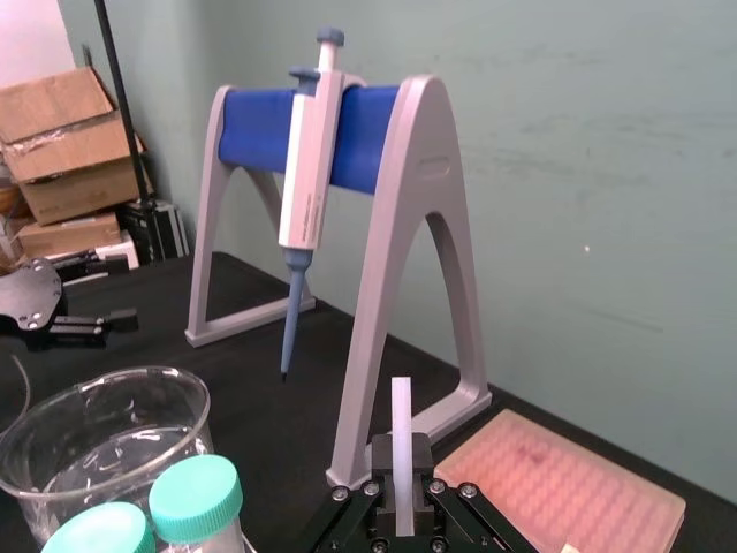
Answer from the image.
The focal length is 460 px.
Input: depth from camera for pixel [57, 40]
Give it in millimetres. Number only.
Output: 2068
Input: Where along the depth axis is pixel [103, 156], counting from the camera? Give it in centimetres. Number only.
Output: 155.1
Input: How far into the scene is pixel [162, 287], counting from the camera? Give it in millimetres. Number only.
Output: 674
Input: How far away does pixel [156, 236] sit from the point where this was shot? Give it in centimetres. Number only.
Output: 114.0
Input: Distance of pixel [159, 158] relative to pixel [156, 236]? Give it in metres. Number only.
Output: 0.683
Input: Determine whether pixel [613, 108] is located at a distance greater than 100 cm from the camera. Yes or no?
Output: No
